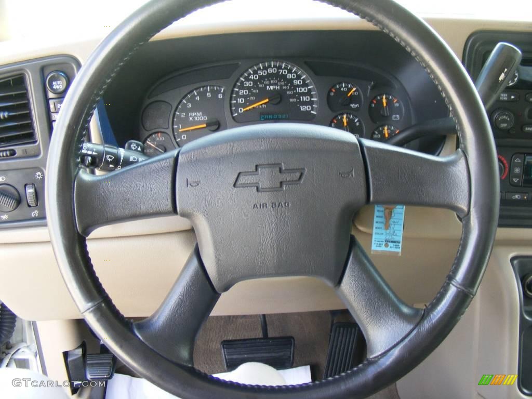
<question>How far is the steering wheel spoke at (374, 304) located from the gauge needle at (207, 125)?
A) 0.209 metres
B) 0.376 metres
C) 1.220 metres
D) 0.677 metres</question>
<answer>B) 0.376 metres</answer>
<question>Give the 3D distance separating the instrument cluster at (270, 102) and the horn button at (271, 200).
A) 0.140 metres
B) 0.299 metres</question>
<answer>B) 0.299 metres</answer>
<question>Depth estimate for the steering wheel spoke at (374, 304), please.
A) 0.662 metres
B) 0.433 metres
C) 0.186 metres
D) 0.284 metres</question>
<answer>A) 0.662 metres</answer>
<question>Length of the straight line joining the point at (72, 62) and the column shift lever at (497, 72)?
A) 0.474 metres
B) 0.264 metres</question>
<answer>A) 0.474 metres</answer>
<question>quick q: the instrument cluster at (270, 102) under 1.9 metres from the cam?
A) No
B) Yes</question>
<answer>B) Yes</answer>
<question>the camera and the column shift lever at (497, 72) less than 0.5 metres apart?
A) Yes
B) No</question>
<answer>B) No</answer>
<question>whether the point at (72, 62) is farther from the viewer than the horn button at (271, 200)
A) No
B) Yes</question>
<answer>B) Yes</answer>
